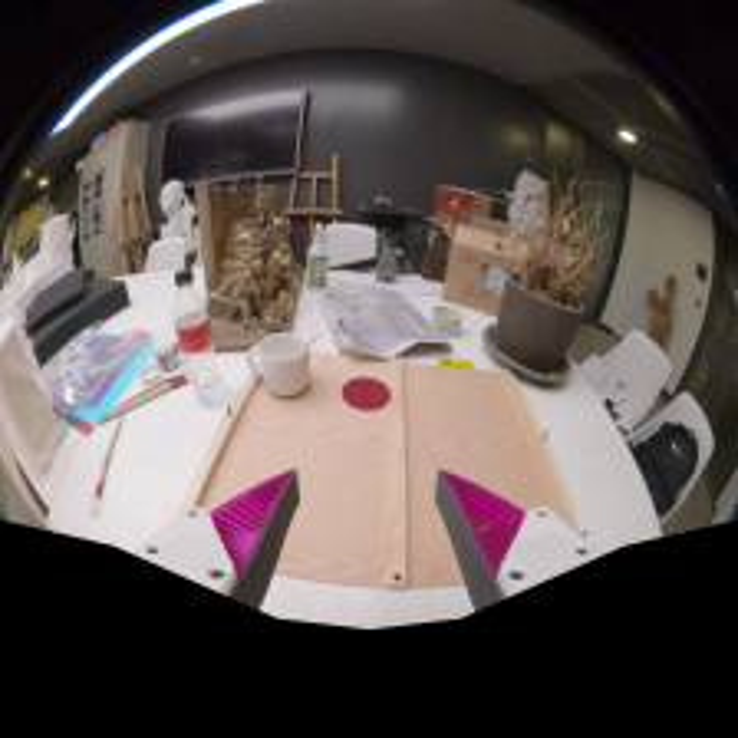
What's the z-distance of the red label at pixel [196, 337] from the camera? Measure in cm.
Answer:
38.3 centimetres
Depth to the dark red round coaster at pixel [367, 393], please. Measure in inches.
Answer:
20.9 inches
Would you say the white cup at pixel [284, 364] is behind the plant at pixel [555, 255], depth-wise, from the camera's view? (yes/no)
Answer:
no
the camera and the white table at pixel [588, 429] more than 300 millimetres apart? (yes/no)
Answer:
yes
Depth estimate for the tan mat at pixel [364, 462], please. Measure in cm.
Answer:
40.8 centimetres
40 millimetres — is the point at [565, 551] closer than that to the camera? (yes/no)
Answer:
no
